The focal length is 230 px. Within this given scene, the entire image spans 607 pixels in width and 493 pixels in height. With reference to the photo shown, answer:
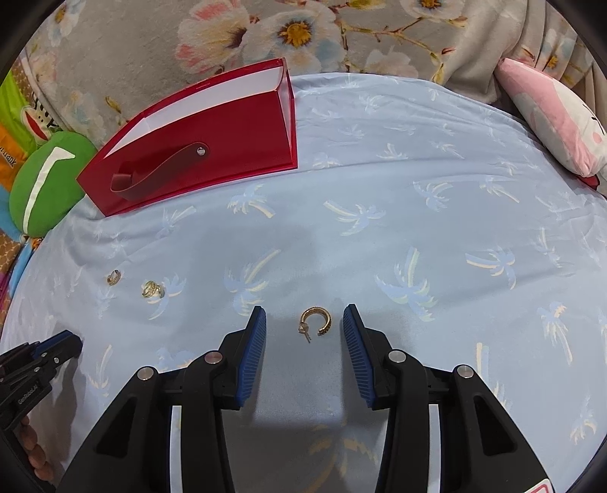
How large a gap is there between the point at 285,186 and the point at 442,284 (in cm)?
16.4

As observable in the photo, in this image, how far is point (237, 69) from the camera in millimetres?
317

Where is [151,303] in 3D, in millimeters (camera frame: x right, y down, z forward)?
(-123, 39, 157)

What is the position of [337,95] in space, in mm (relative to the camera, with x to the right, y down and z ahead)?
(60, -293, 358)

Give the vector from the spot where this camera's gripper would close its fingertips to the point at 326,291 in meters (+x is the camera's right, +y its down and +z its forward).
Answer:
(0.012, -0.014, 0.016)

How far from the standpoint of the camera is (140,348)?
0.132m

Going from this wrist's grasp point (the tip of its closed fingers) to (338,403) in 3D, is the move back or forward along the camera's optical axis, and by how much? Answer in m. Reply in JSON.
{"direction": "back", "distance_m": 0.028}

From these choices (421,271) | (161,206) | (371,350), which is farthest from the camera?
(161,206)

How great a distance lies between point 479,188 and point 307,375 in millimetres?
241

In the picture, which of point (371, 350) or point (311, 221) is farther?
point (311, 221)

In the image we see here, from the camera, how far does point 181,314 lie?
0.485 ft

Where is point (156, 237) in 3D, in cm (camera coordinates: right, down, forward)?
(-15.5, -1.8, 20.9)

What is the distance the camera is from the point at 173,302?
15.5 cm

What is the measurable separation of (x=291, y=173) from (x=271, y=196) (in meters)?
0.039

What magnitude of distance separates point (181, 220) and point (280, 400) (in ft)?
0.638

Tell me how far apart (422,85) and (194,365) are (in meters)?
0.566

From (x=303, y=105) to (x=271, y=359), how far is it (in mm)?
406

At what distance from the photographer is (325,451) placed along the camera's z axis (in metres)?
0.084

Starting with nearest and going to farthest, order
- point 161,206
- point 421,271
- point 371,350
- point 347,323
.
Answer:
point 371,350 → point 347,323 → point 421,271 → point 161,206

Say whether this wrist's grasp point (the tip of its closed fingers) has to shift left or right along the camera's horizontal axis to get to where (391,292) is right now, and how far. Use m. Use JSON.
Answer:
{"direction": "right", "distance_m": 0.052}

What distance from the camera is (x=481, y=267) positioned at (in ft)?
0.443

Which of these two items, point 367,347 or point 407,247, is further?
point 407,247

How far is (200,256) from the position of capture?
182 millimetres

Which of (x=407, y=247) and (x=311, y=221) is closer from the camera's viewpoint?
(x=407, y=247)

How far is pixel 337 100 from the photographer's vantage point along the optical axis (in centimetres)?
35.3

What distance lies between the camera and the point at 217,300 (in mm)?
152

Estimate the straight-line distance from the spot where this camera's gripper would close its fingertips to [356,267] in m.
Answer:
0.050
